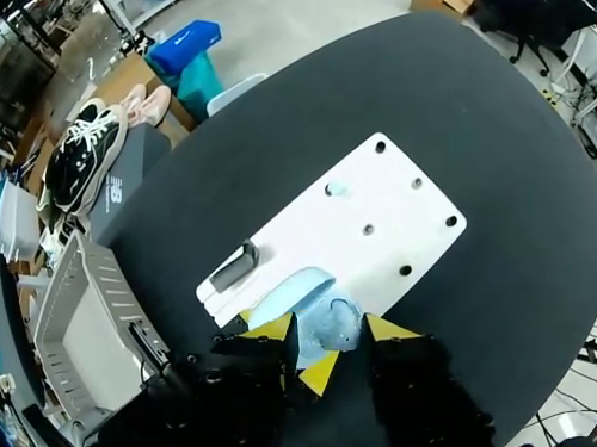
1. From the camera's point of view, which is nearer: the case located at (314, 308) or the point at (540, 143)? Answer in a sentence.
Comparing how far the case located at (314, 308) and the point at (540, 143) are from the camera, the nearer is the case located at (314, 308).
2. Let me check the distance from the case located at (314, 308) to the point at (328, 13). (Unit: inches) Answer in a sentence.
Between the case located at (314, 308) and the point at (328, 13), the distance is 77.6 in.
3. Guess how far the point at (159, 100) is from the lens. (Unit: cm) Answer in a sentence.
The distance between the lens and the point at (159, 100) is 62.1 cm.
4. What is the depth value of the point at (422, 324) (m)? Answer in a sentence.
The distance from the camera to the point at (422, 324) is 0.245 m.
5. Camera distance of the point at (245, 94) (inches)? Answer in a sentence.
The point at (245, 94) lies at roughly 13.2 in from the camera.
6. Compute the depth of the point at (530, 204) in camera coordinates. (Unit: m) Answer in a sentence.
The distance between the lens and the point at (530, 204) is 0.245 m.
